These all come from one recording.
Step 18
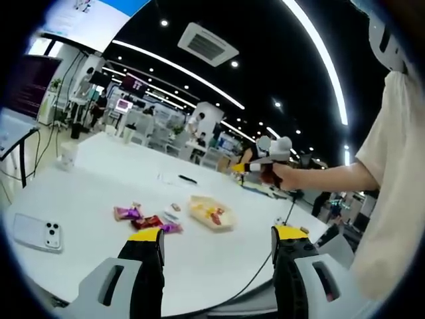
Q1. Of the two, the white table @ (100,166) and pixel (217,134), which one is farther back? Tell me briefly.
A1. That's pixel (217,134).

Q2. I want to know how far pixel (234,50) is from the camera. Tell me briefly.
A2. The camera is 1.683 m from pixel (234,50).

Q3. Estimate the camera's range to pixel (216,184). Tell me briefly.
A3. 1.041 m or so.

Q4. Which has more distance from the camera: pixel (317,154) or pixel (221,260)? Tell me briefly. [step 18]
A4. It would be pixel (317,154).

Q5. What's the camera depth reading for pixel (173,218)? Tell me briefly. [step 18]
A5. Around 0.403 m.

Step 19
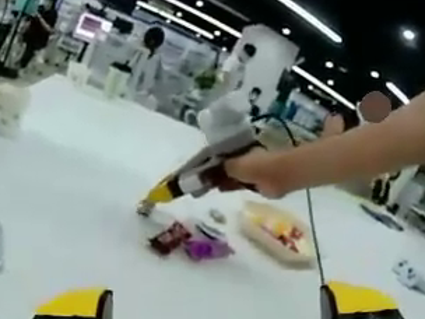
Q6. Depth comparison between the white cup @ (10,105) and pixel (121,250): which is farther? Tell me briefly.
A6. The farther one is the white cup @ (10,105).

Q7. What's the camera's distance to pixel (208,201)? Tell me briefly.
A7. Somewhere near 0.641 m.

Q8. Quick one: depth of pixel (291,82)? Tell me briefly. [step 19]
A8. It's about 4.883 m away.

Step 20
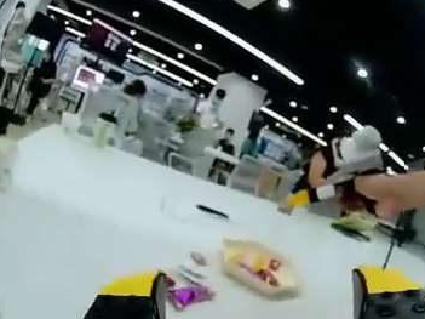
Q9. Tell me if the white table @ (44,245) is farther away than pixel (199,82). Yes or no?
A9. no

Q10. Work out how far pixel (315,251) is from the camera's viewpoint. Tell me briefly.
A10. Depth: 0.859 m.

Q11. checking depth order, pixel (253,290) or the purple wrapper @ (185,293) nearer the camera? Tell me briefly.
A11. The closer one is the purple wrapper @ (185,293).

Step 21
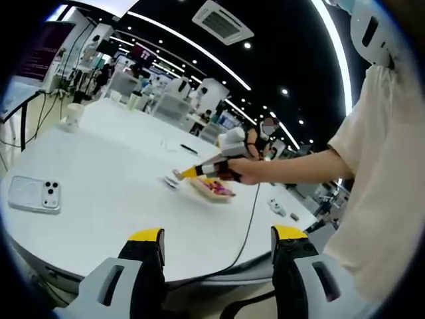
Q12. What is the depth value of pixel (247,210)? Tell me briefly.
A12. Roughly 0.578 m.

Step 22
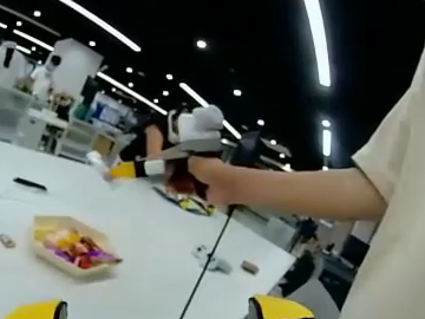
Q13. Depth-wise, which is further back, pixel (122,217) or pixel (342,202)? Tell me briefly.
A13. Pixel (122,217) is the more distant one.

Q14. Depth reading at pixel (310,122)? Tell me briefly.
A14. It's roughly 4.594 m from the lens.

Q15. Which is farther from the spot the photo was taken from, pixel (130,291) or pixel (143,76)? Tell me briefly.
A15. Pixel (143,76) is more distant.

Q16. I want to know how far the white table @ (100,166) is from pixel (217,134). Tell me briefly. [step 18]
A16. It comes to 4.696 m.

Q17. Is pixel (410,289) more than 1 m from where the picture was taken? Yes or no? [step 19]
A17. no

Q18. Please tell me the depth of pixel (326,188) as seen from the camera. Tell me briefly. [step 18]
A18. 0.277 m.

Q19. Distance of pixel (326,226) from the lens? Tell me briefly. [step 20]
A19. The camera is 1.426 m from pixel (326,226).

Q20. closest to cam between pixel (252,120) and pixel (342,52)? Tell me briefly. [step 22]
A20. Should be pixel (342,52).

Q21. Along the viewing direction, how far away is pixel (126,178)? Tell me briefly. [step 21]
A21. Around 0.320 m.

